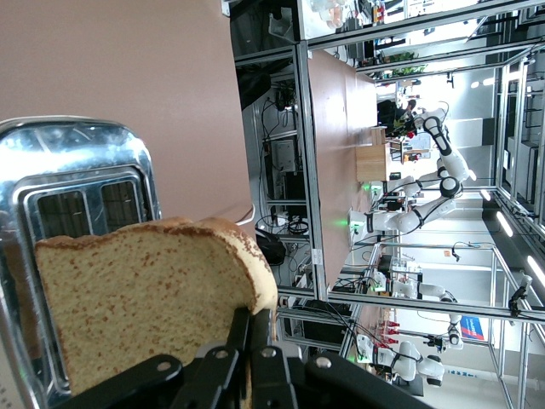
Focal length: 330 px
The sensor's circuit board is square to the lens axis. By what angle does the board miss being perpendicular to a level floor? 24 degrees.
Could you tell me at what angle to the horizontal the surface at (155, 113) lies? 0 degrees.
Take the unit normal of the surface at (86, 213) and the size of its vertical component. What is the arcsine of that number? 84 degrees.
